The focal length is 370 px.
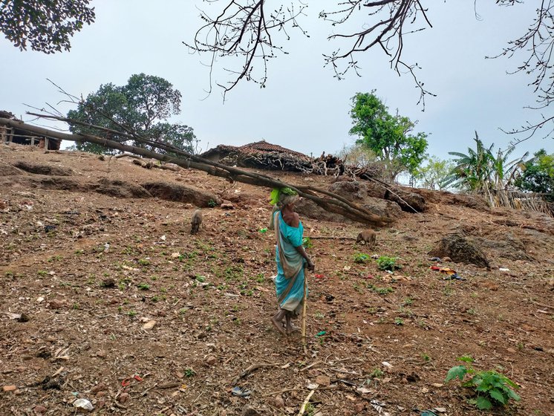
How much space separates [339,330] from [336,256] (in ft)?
9.93

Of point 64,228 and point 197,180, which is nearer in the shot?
point 64,228

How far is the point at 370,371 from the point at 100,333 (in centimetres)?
269

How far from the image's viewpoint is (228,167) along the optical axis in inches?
97.0

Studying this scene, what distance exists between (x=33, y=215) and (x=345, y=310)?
5812 mm

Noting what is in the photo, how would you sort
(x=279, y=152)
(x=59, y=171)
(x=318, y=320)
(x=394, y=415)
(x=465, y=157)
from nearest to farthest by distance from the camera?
(x=394, y=415) < (x=318, y=320) < (x=59, y=171) < (x=279, y=152) < (x=465, y=157)

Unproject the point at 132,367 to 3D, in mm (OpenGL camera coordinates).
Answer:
(-1296, -1429, -3348)

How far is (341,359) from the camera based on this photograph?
12.3 feet

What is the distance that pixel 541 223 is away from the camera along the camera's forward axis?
43.3ft

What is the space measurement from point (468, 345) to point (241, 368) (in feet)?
8.21

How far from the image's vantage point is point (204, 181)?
12.2m

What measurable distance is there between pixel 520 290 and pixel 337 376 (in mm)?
4143

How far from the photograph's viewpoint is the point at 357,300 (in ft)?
17.1

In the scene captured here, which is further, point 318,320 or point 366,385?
point 318,320

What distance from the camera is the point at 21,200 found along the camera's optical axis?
7.34 meters

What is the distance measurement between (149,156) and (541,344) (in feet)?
15.1

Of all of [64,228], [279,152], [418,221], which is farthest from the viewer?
[279,152]

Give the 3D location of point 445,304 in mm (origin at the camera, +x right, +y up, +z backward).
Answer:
(2345, -1351, -5203)

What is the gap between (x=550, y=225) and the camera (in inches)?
515

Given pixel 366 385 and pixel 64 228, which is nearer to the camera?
pixel 366 385

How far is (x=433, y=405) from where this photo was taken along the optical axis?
121 inches

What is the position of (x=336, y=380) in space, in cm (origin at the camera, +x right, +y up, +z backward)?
(54, -158, -341)

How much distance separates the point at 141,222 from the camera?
24.8 feet
